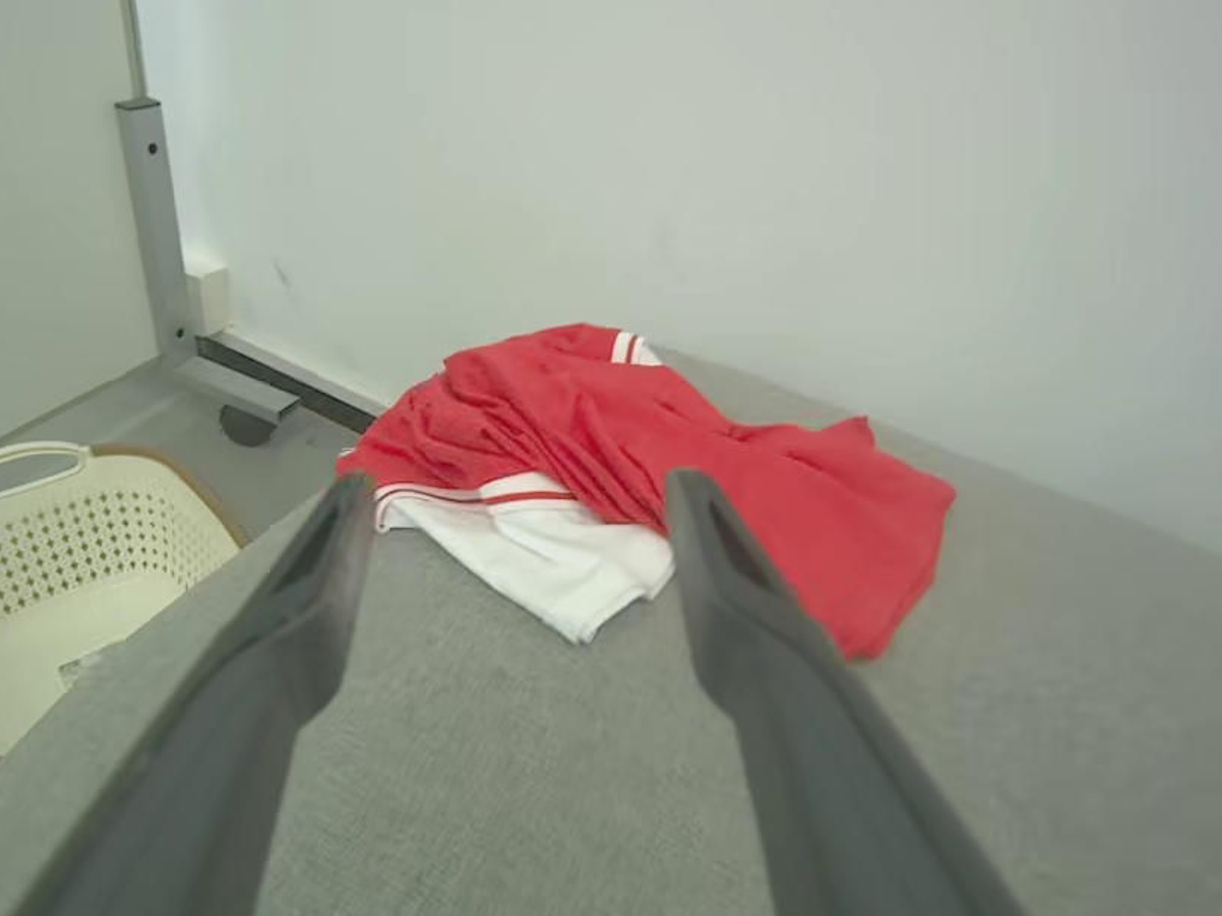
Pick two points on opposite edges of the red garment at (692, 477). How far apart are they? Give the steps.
Physical span ~ 27.0 cm
Endpoints: (426, 382), (934, 563)
Span in pixels = sqrt((934 - 426)**2 + (563 - 382)**2) = 539 px
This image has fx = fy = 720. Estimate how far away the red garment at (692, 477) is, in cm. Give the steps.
Depth = focal length * physical span / span in pixels = 720 * 27.0 / 539 = 36.1 cm
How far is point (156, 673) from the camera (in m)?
0.286
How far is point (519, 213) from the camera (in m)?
0.705
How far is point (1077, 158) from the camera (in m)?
0.484
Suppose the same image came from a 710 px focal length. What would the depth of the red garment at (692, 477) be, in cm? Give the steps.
Depth = focal length * physical span / span in pixels = 710 * 27.0 / 539 = 35.6 cm
